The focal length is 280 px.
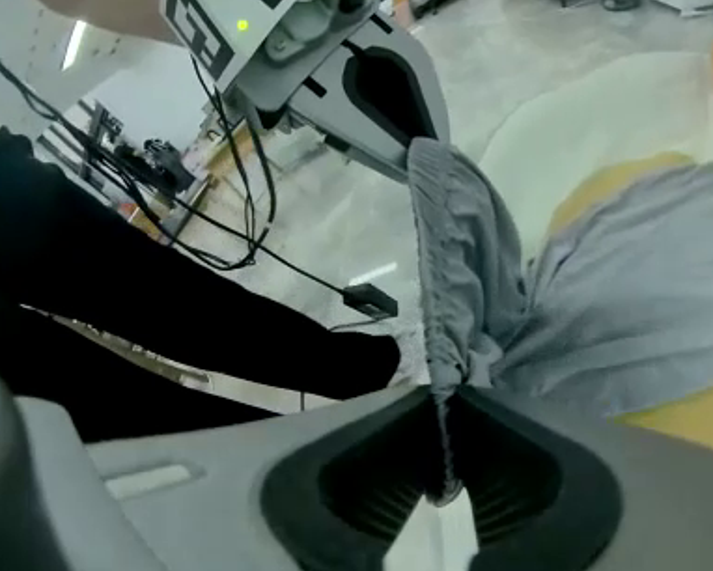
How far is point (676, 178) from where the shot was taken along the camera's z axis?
156mm

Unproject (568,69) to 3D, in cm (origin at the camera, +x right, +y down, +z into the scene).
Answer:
(67.6, -74.6, 61.7)

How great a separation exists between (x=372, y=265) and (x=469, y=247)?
26.32 inches

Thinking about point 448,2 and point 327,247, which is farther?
point 448,2

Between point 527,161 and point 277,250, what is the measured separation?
1.137 m

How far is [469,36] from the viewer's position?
1.226 m

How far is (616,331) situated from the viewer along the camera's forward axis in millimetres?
164

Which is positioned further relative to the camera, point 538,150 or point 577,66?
point 577,66

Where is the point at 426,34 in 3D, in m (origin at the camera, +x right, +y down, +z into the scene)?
(0.423, -1.994, 1.716)

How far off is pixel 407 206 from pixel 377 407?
781 mm

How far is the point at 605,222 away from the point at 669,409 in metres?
0.187

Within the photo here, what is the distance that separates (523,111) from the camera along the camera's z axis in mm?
355

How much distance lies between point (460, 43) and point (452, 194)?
1.821m

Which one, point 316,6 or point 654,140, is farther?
point 654,140

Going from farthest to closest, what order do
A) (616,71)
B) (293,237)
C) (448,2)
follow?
(448,2)
(293,237)
(616,71)

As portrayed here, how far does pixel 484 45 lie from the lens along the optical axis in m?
1.052

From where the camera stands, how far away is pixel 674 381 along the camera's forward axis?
0.384ft

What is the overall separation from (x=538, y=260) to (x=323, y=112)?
25.3 centimetres

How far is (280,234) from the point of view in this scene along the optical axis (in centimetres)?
135.3

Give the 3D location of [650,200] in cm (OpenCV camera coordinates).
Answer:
(28.2, -8.0, 17.2)

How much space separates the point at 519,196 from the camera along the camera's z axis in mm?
315

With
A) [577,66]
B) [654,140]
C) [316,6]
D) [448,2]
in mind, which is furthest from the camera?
[448,2]

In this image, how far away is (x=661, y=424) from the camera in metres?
0.120
